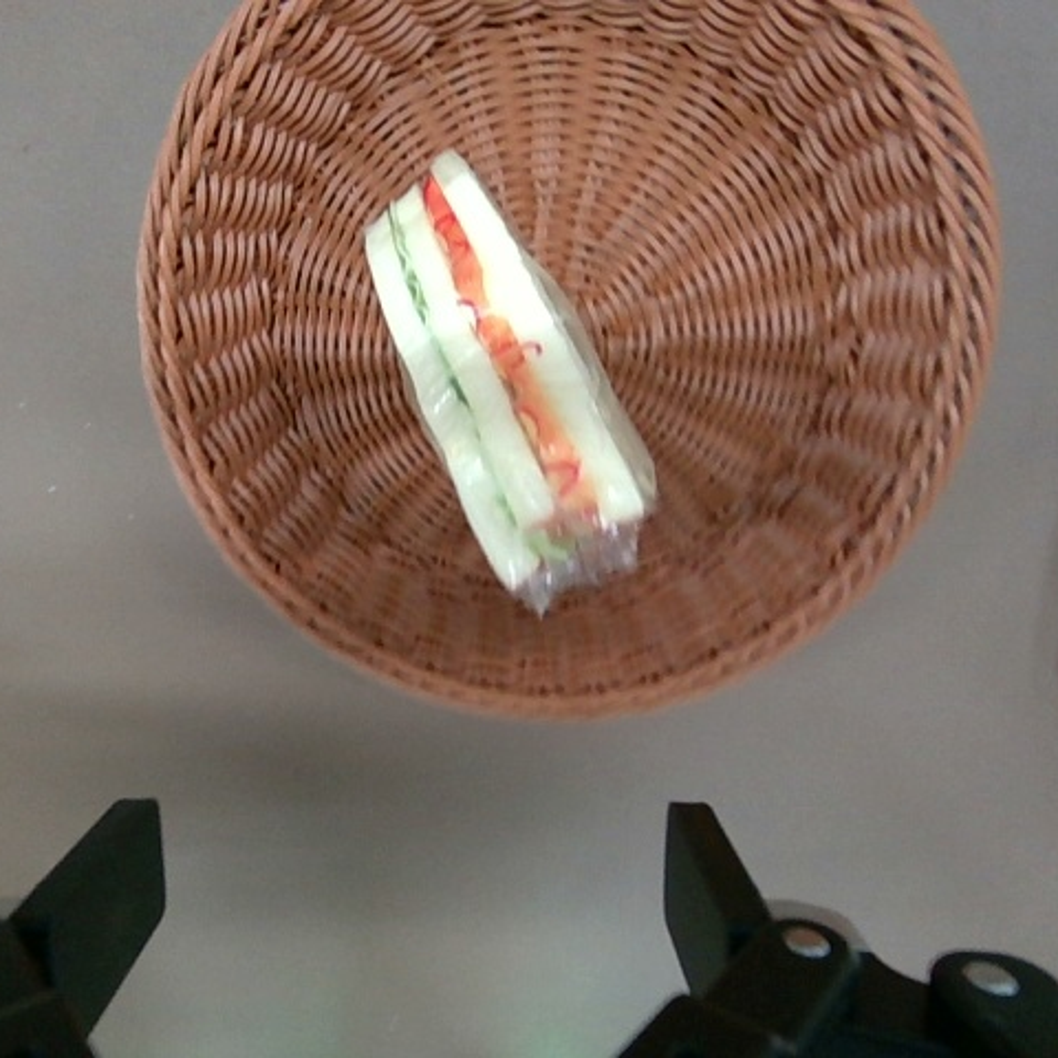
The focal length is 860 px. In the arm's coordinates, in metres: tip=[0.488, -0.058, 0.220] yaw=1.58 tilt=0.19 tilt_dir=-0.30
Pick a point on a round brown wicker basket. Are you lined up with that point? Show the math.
Round brown wicker basket: at (750, 186)
Going straight down, the gripper lands at: (482, 486)
Offset right in the picture: about 0.098 m
Offset up in the picture: about 0.119 m
Picture right, in the arm's axes = (cos(yaw), sin(yaw)) = (cos(1.58), sin(1.58)) = (-0.009, 1.000)
Picture up, in the arm's axes = (-sin(yaw), cos(yaw)) = (-1.000, -0.009)
Move = offset right * picture right + offset up * picture up = 0.098 * (-0.009, 1.000) + 0.119 * (-1.000, -0.009) = (-0.120, 0.097) m
Target = tip + move = (0.488, -0.058) + (-0.120, 0.097) = (0.368, 0.039) m
Length of the move = sqrt((-0.120)^2 + 0.097^2) = 0.154 m
Lined up (within 0.02 m)? 0.154 >= 0.02, so no
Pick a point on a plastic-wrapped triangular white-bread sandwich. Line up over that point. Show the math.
Plastic-wrapped triangular white-bread sandwich: at (549, 463)
Going straight down, the gripper lands at: (482, 486)
Offset right in the picture: about 0.025 m
Offset up in the picture: about 0.042 m
Picture right, in the arm's axes = (cos(yaw), sin(yaw)) = (cos(1.58), sin(1.58)) = (-0.009, 1.000)
Picture up, in the arm's axes = (-sin(yaw), cos(yaw)) = (-1.000, -0.009)
Move = offset right * picture right + offset up * picture up = 0.025 * (-0.009, 1.000) + 0.042 * (-1.000, -0.009) = (-0.042, 0.025) m
Target = tip + move = (0.488, -0.058) + (-0.042, 0.025) = (0.446, -0.033) m
Length of the move = sqrt((-0.042)^2 + 0.025^2) = 0.049 m
Lined up to begin with (within 0.02 m)? 0.049 >= 0.02, so no
